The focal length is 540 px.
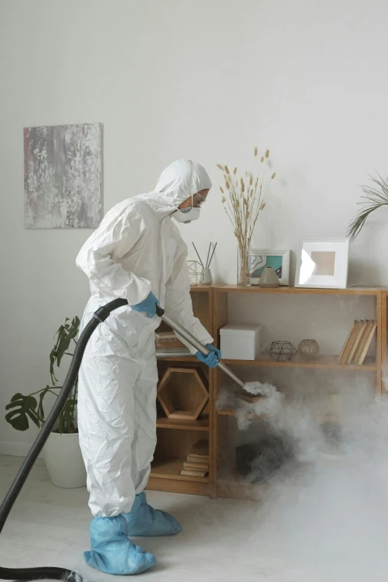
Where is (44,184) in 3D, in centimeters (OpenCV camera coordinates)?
(-85, -61, 309)

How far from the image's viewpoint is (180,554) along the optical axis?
209cm

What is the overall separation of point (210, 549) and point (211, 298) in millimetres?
1080

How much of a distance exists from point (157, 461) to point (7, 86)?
2277mm

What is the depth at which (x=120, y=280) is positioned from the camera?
1947 millimetres

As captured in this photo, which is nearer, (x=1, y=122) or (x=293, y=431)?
(x=293, y=431)

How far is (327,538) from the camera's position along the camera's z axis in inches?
83.4

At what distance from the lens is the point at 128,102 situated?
2.94m

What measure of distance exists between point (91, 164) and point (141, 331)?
50.2 inches

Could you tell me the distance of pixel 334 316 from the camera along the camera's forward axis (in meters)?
2.70

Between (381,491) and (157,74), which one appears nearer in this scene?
(381,491)

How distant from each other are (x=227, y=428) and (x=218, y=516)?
51 centimetres

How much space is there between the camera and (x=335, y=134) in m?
2.62

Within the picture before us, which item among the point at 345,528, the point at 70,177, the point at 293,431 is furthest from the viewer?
the point at 70,177

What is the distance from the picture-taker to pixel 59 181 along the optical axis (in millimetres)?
3066

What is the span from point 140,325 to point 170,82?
4.74ft

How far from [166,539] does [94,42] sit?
253 cm

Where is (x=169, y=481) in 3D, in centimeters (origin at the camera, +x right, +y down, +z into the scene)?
(-12, 94, 266)

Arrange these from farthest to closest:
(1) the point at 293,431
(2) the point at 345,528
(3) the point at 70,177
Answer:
(3) the point at 70,177
(1) the point at 293,431
(2) the point at 345,528

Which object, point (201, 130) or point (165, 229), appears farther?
point (201, 130)

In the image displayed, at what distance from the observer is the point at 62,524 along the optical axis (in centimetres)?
234

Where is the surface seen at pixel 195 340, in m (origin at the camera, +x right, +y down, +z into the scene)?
(0.00, 0.21, 2.31)

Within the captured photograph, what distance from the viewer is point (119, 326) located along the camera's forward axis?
2.06 metres
